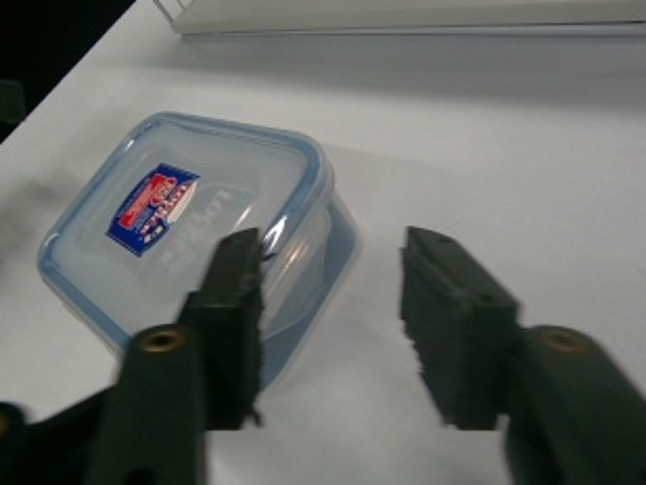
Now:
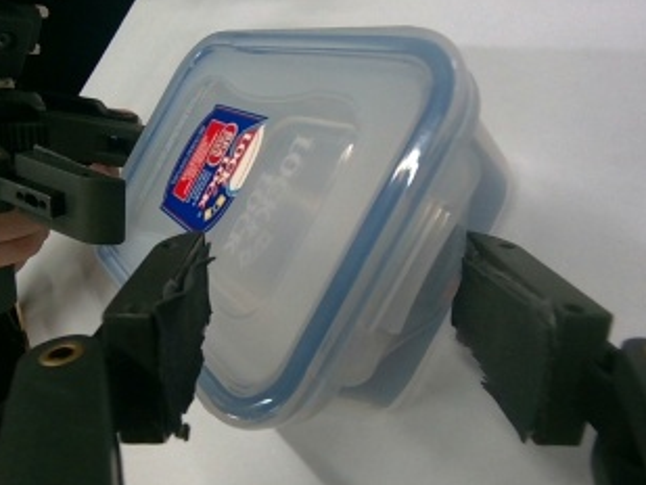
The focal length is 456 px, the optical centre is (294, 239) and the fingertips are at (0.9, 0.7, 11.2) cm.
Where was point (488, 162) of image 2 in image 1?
[340, 218]
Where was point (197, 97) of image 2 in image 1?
[145, 156]
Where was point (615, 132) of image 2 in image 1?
[420, 211]
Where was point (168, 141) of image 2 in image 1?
[115, 185]
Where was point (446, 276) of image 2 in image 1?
[307, 295]
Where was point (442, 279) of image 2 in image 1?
[304, 296]
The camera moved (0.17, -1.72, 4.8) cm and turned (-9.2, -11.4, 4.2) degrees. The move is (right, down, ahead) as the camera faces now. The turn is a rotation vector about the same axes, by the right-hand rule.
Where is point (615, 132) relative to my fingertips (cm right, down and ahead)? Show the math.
Same point in image 1: (420, 211)
Lens distortion: small
With the camera's turn undone = (420, 211) rotated by (9.2, 11.4, -4.2) degrees = (524, 117)
Parallax in x = 524 - 615 = -91 px
Pixels from centre = 524 - 294 = 230 px
Depth = (focal length * move right - pixels from centre * move ahead) / parallax = (456 * 0.17 - 230 * 4.8) / (-91) = (77.52 - 1104) / (-91) = -1026.48 / (-91) = 11.3 cm
Right of the camera = (x - centre x) * depth / focal length = (615 - 294) * 11.3 / 456 = 8.0 cm
Down from the camera = (y - centre y) * depth / focal length = (132 - 239) * 11.3 / 456 = -2.7 cm
Offset = (right, down, depth) - fingertips = (8.0, -2.7, 11.3) - (0.9, 0.7, 11.2) = (7.1, -3.4, 0.1) cm
Would the fingertips close on that exact spot? no
